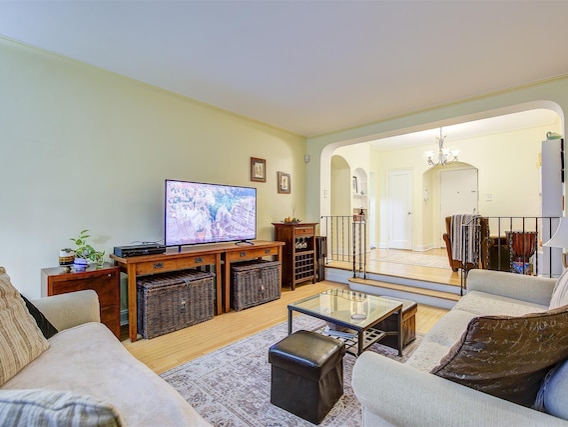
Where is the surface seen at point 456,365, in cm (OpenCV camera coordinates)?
(58, 51, 94)

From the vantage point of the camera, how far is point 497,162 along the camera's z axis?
5.63 meters

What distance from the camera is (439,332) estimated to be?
5.56 feet

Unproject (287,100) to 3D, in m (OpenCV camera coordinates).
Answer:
(0.06, -1.40, 3.56)

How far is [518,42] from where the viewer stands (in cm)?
230

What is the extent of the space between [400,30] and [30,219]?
11.4ft

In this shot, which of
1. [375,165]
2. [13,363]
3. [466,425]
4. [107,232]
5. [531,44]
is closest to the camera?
[466,425]

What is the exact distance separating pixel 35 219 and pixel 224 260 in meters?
1.76

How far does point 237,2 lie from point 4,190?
94.3 inches

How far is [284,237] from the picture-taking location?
4496 millimetres

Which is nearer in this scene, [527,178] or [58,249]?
[58,249]

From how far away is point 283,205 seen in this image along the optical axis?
4845mm

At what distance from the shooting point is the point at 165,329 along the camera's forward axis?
2806 millimetres

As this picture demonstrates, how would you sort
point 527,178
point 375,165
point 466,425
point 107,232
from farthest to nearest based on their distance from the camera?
point 375,165 → point 527,178 → point 107,232 → point 466,425

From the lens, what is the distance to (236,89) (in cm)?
327

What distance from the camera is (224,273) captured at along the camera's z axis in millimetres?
3475

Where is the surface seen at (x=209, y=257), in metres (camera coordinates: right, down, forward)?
(-0.84, 0.50, 3.28)

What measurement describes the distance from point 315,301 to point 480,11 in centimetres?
252

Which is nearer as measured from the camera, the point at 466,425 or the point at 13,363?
the point at 466,425

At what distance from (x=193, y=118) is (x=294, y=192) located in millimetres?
2119

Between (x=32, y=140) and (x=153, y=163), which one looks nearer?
(x=32, y=140)

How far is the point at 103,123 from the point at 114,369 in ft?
8.29

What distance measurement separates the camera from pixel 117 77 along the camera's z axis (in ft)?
9.95
